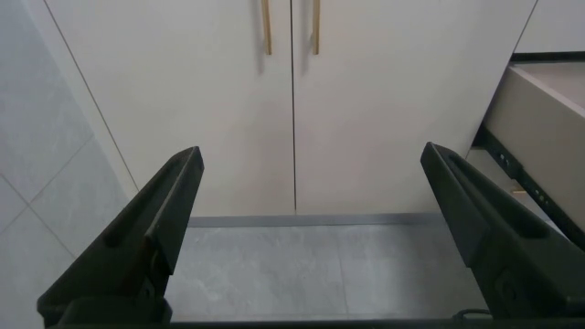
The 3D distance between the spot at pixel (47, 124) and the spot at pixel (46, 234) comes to 19.8 centimeters.
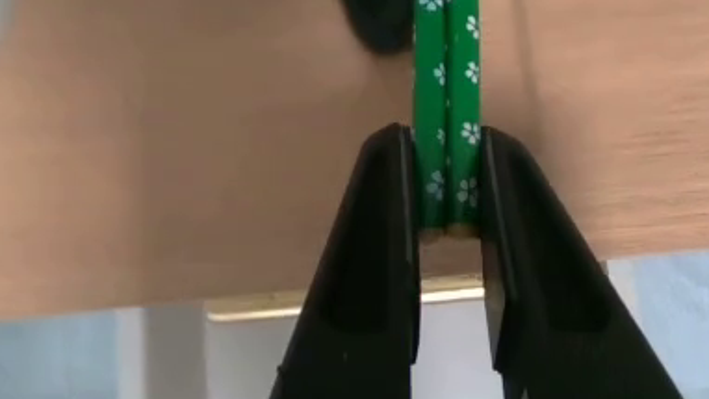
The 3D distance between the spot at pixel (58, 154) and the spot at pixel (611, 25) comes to 16.6 centimeters.
